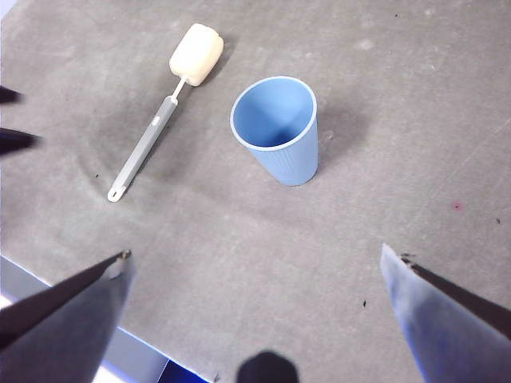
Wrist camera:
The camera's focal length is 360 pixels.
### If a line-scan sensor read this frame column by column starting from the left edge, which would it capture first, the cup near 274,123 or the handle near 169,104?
The handle.

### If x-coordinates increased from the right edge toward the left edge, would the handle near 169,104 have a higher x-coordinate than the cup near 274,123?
Yes.

